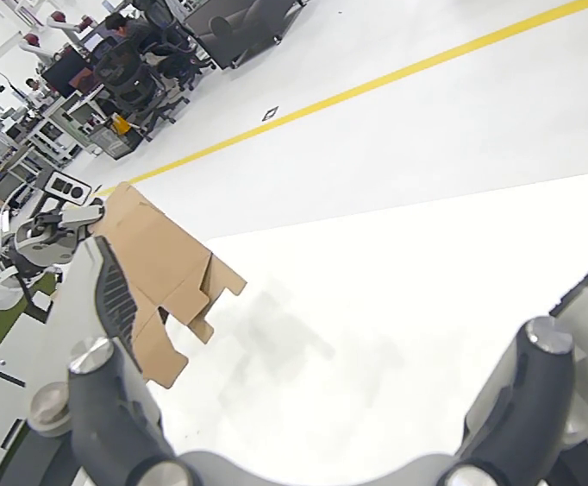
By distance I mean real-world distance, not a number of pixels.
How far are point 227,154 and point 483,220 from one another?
8.820 ft

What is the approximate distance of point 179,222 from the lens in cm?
278.9

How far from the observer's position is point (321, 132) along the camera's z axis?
2.285 meters

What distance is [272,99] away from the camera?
306.6 centimetres

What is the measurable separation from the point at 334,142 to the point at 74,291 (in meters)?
2.105

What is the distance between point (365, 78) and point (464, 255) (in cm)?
208.8

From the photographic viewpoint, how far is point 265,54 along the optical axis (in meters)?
3.891

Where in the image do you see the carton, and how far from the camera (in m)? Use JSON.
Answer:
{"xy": [165, 276], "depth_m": 0.472}

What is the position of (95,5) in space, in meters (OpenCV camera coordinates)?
(-3.232, -3.787, 6.506)

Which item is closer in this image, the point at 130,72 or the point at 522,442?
the point at 522,442

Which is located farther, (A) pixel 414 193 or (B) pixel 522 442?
(A) pixel 414 193

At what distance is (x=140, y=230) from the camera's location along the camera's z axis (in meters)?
0.499

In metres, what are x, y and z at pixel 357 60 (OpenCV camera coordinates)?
(0.376, -1.164, 2.542)

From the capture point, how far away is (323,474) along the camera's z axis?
1.454 feet

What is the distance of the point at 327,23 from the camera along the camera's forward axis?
3.324 meters

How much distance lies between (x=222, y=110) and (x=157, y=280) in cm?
345.5

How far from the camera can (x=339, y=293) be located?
570 mm

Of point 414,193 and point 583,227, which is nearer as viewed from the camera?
point 583,227
